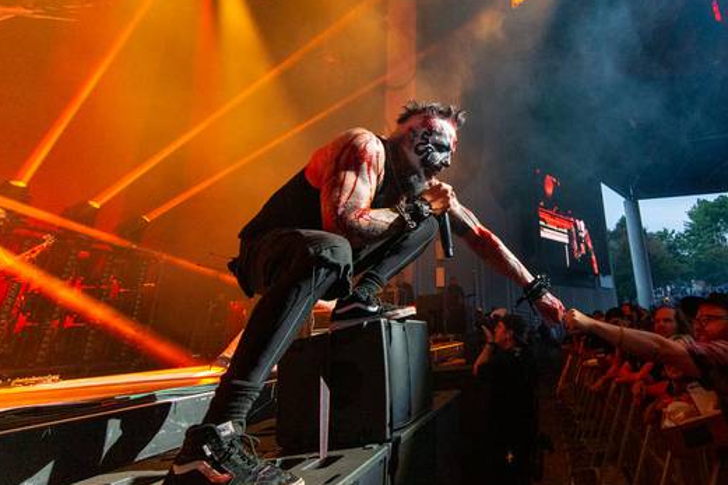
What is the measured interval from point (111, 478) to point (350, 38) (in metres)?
8.75

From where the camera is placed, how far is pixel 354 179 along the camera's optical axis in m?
1.75

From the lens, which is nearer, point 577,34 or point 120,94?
point 120,94

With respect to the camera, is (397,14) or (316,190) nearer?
(316,190)

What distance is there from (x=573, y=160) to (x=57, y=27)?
1355 cm

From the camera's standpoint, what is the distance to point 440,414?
2472 mm

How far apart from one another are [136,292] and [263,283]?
270 inches

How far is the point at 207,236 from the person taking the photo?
8.98 metres

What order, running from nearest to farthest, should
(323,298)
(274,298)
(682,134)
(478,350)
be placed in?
1. (274,298)
2. (323,298)
3. (478,350)
4. (682,134)

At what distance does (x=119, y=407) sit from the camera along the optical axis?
6.37ft

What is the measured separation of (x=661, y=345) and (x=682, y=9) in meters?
10.6

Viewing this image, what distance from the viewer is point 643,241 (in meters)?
18.9

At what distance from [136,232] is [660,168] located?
19152 millimetres

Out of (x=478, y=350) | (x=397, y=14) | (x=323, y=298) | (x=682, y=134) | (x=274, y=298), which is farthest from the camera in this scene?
(x=682, y=134)

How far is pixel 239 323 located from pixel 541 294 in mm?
7862

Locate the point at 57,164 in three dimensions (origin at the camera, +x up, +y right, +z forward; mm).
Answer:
(1243, -4421, 7000)

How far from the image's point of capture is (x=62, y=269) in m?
6.92

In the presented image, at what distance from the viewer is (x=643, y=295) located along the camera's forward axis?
1818 cm

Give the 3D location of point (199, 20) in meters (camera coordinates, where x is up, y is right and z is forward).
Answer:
(4.07, -2.87, 7.71)

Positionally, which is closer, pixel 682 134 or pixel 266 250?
pixel 266 250

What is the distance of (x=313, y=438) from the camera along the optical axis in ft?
5.89

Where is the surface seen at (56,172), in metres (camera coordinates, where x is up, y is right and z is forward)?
(1.12, -4.43, 7.01)

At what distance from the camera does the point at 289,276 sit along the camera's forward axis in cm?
150
